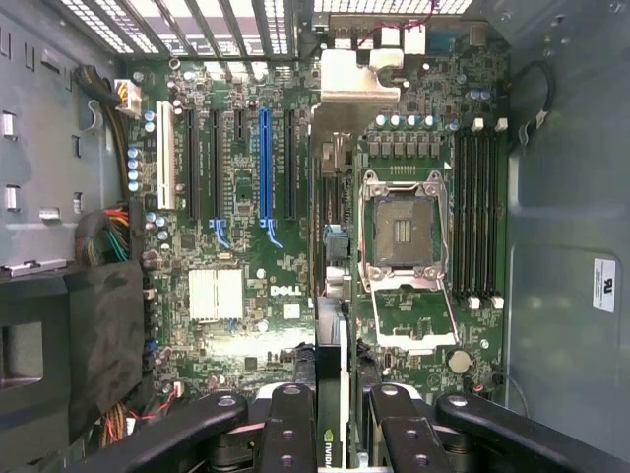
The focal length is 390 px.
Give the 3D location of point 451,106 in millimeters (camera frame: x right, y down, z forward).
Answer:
(116, -113, 326)

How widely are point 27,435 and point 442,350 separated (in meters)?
0.295

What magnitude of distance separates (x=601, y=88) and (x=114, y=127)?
0.338 metres

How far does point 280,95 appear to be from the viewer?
0.322m

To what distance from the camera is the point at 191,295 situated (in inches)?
12.80

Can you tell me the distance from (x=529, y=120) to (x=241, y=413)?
0.310 meters

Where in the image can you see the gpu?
[332,378]

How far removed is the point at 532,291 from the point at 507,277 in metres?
0.033

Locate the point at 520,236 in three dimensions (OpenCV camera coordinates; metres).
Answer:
(0.169, -0.003, 0.317)

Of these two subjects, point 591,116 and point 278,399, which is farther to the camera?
point 591,116

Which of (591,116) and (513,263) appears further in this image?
(513,263)

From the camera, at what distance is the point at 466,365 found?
33.5 cm

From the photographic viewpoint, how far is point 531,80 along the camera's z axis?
29.5 centimetres

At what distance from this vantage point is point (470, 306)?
12.76 inches

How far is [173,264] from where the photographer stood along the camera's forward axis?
326mm

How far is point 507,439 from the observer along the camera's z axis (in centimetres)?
8.4

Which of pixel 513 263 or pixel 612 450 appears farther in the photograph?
pixel 513 263

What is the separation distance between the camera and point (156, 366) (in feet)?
1.085

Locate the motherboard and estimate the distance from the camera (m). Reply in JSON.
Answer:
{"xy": [241, 256], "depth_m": 0.328}

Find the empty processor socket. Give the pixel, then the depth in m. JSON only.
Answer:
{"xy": [404, 232], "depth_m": 0.329}
